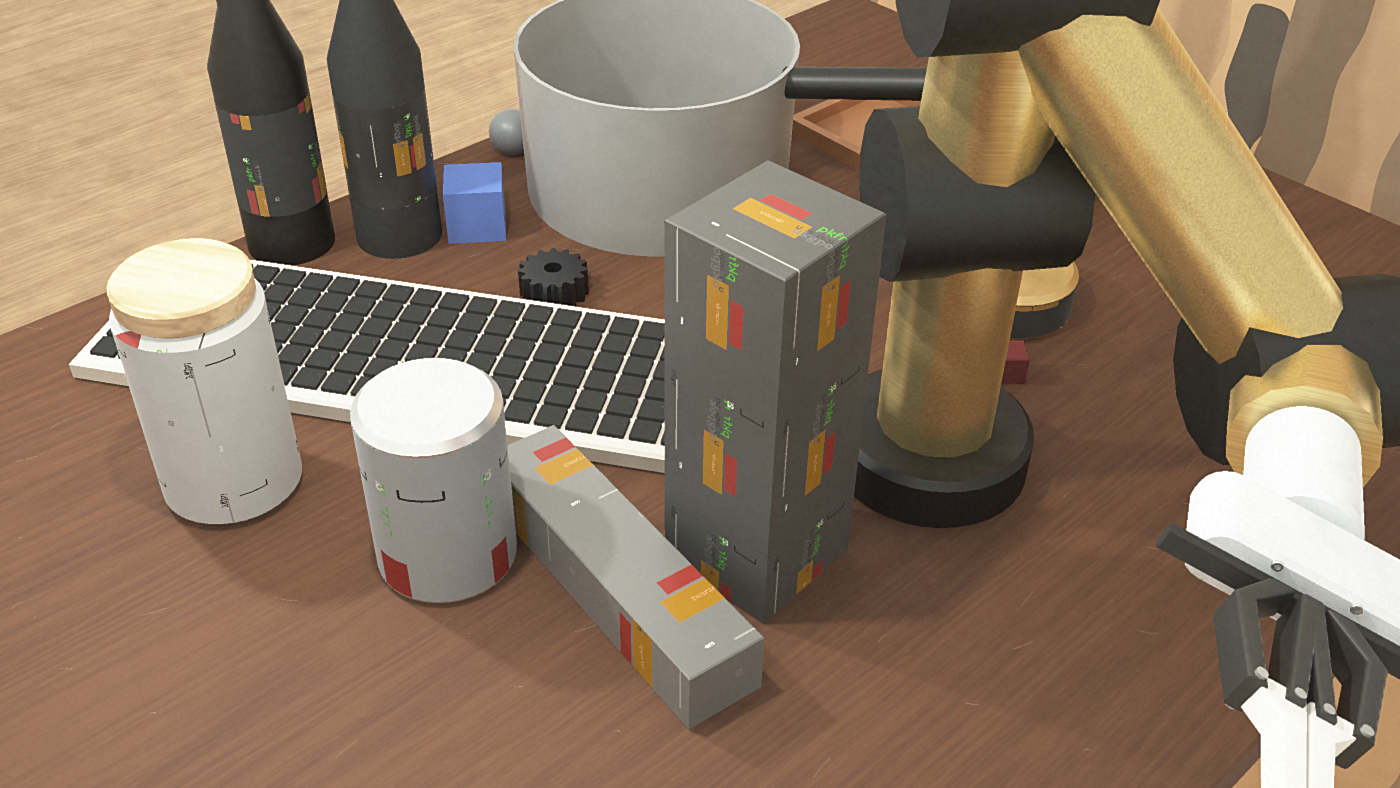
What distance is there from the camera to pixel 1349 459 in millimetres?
598

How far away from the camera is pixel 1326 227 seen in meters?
1.027

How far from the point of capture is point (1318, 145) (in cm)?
109.3

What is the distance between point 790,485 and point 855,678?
0.105m

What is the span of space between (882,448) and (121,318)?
0.401 metres

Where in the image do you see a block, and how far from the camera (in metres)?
[474, 202], 0.975 metres

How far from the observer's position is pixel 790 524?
0.698 meters

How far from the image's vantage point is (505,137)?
1.066m

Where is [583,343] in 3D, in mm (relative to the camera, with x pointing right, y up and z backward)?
(-73, 31, -879)

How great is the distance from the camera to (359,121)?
912 millimetres

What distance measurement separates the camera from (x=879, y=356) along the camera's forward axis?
901 millimetres

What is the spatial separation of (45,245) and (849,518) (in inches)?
75.83

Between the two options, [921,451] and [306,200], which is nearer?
[921,451]

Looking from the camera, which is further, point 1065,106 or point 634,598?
point 634,598

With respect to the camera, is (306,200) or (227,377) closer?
(227,377)

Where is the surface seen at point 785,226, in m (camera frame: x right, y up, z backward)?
(0.038, 0.074, -0.620)

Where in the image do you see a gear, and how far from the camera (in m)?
(554, 278), 0.927 m

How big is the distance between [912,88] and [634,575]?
0.405 meters

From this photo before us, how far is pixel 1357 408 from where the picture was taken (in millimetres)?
617
